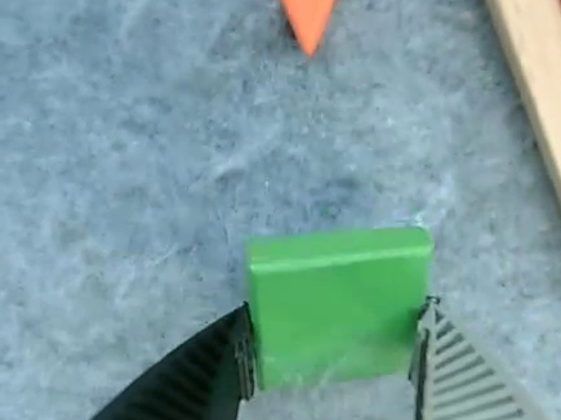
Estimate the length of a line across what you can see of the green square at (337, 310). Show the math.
Actual size ≈ 3.6 cm
Endpoints: (250, 318), (423, 303)
Apparent size = √((423 − 250)² + (318 − 303)²) = 174 px
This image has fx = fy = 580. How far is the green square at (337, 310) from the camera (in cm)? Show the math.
Depth = focal length × actual size / apparent size = 580 × 3.6 / 174 = 12.0 cm
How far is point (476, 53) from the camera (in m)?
0.113
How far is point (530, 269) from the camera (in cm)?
13.5
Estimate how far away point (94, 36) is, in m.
0.113
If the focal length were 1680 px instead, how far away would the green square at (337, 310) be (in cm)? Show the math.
Depth = focal length × actual size / apparent size = 1680 × 3.6 / 174 = 34.8 cm
